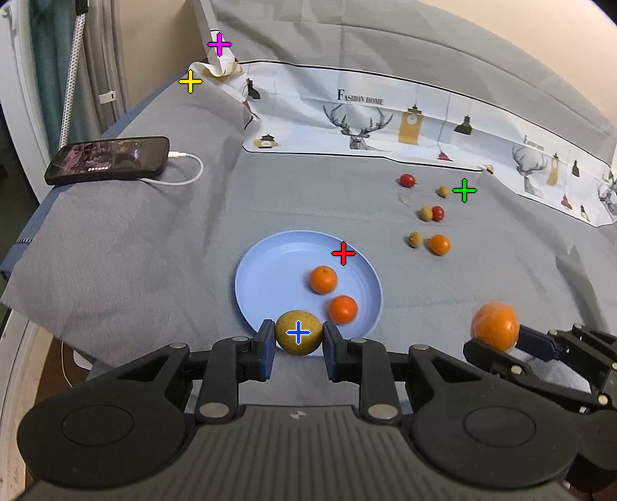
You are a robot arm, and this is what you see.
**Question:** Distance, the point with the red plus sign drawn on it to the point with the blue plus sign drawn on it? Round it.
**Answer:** ~12 inches

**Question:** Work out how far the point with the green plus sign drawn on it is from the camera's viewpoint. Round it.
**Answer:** The depth is 24 inches.

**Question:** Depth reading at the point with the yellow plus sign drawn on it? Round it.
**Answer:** 15 inches or so.

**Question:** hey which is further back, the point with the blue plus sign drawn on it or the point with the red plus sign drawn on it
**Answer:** My answer is the point with the red plus sign drawn on it.

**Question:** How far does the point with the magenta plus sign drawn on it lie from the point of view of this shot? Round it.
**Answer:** The depth is 17 inches.

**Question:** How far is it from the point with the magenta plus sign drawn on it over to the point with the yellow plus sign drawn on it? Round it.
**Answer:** Close to 5 inches.

